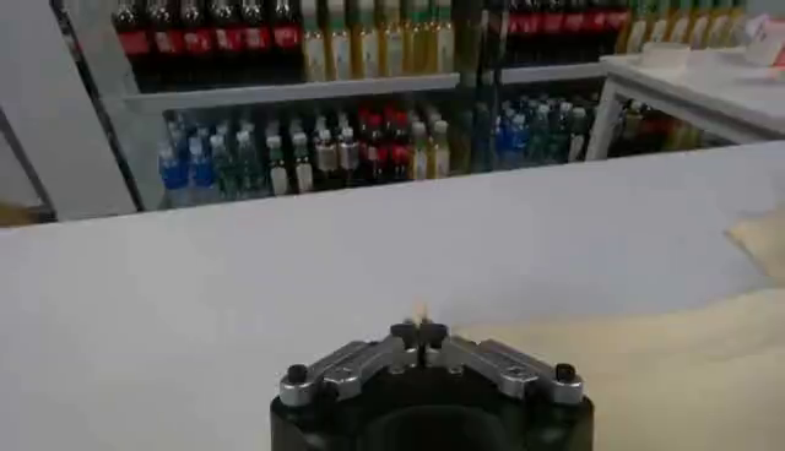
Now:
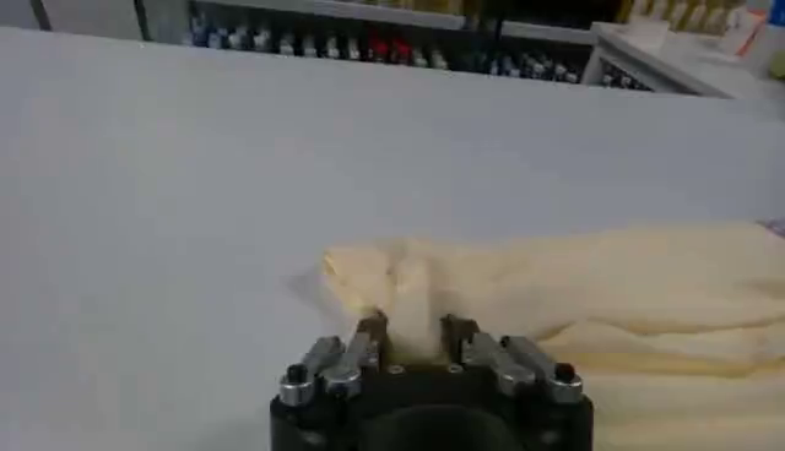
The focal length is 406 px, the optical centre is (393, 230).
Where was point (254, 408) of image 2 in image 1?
out of view
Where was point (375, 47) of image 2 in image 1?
[368, 120]
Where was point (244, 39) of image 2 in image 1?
[226, 137]
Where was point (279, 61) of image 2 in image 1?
[275, 208]
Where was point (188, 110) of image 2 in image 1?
[160, 346]
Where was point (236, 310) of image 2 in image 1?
out of view
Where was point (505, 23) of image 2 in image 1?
[503, 71]
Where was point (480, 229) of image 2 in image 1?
out of view
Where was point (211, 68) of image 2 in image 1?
[189, 242]
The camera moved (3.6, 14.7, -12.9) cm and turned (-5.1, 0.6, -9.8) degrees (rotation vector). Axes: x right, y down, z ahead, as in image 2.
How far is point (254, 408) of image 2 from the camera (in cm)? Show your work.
Same point in image 1: out of view, so can't triangulate
Depth ≈ 18.9 cm
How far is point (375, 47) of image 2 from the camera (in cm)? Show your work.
Same point in image 1: (368, 120)
Lens distortion: small
With the camera's turn undone = (368, 120) rotated by (5.1, -0.6, 9.8) degrees = (386, 77)
Shift in y = 77 - 47 = 30 px
Pixels from centre = 77 - 230 = -153 px
Depth = (focal length × move down - pixels from centre × move ahead) / shift = (406 × 14.7 - (-153) × (-12.9)) / 30 = (5968.2 - 1973.7) / 30 = 3994.5 / 30 = 133.2 cm
